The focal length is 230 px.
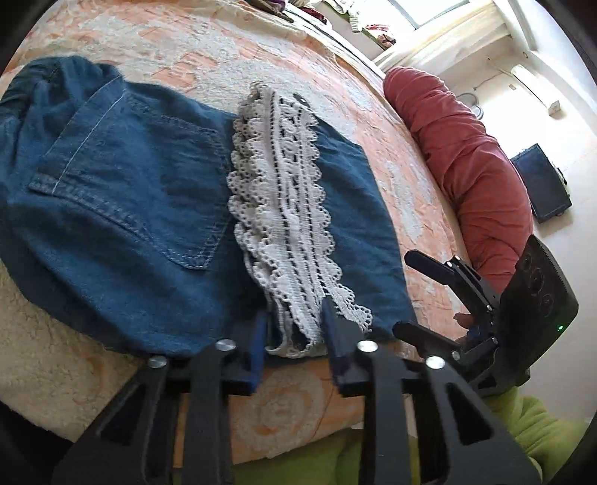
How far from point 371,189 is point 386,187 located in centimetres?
12.9

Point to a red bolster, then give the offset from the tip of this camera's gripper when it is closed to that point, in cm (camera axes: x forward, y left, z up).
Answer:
[466,164], offset (40.9, -53.4, 29.1)

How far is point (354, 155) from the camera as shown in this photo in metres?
0.235

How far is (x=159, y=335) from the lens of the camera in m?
0.071

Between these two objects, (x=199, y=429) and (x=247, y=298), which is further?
(x=247, y=298)

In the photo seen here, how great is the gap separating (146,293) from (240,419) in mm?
84

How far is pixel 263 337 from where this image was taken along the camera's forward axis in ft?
0.286

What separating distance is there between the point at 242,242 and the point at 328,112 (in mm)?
302

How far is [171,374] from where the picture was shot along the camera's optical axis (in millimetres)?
62

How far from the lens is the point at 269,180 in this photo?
0.135 meters

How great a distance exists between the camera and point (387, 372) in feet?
0.201

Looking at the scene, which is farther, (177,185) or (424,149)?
(424,149)

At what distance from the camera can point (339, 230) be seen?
17.0 centimetres

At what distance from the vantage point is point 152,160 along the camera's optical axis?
10.9 cm

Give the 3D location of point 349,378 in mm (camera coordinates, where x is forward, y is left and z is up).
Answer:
(65, -18, -44)

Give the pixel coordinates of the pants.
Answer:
[123, 208]

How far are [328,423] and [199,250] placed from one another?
0.478ft

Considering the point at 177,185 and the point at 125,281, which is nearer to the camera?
the point at 125,281

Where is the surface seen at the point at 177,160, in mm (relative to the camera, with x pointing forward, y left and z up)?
(120, 73, 52)
